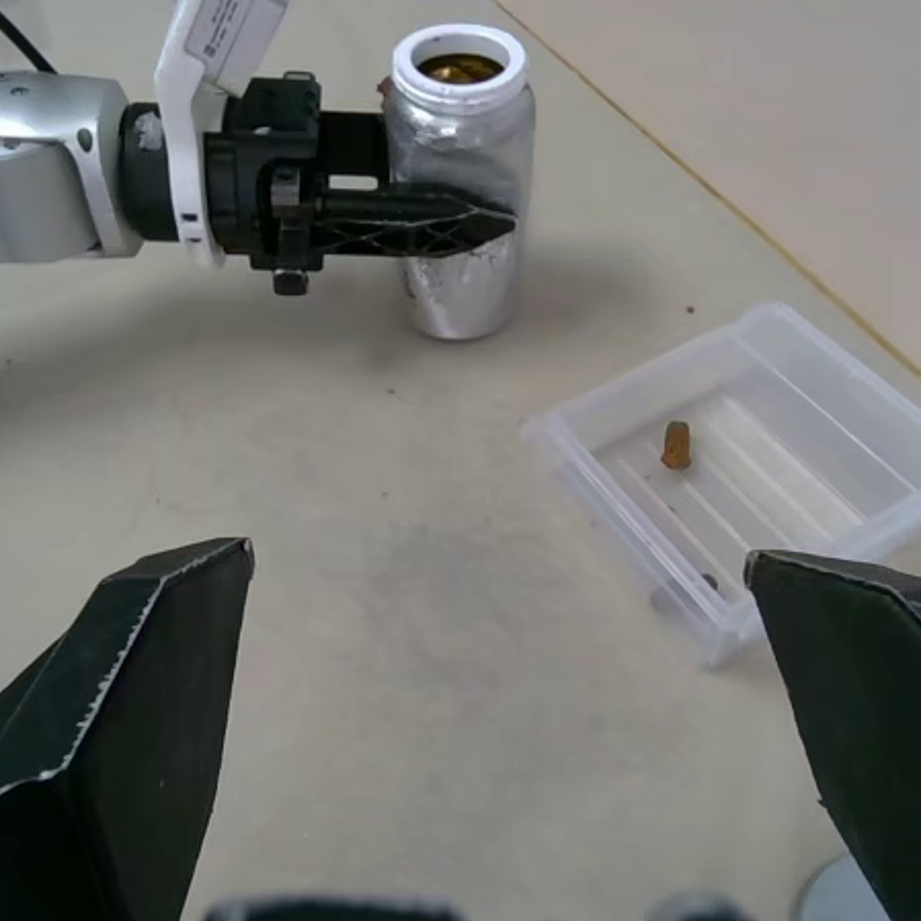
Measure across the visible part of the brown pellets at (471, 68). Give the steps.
Physical size: about 2.9 cm
Edges: (419, 68), (501, 68)
Apparent size = 501 - 419 = 82 px
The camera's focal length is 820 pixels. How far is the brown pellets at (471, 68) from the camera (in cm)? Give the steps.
Distance from the camera = focal length * physical size / apparent size = 820 * 2.9 / 82 = 29.0 cm
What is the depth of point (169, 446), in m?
0.32
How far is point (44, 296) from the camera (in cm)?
37.2
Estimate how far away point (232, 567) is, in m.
0.10
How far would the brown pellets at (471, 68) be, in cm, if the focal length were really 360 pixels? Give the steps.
Distance from the camera = focal length * physical size / apparent size = 360 * 2.9 / 82 = 12.7 cm
